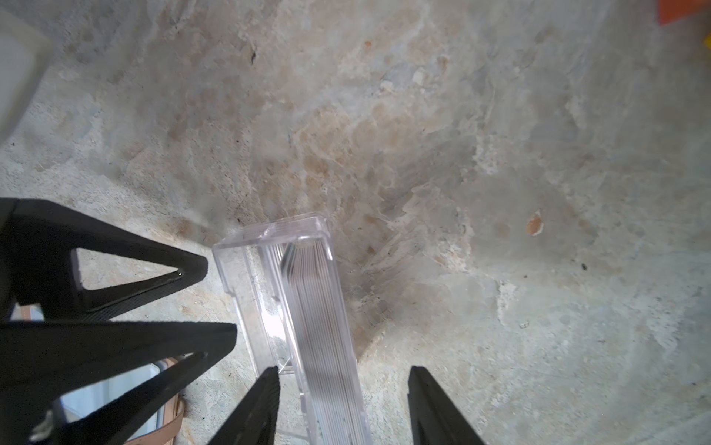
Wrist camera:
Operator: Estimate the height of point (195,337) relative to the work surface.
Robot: Relative to the work surface, the height of point (195,337) is 69 mm.
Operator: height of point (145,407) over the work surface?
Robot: Point (145,407) is 84 mm above the work surface.
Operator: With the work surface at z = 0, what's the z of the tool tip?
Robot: To bring its tips level with the work surface, the hand must descend 71 mm.
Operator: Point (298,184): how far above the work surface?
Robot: Relative to the work surface, the height of point (298,184) is 0 mm.
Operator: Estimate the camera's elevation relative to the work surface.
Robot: The lens's height over the work surface is 148 mm.
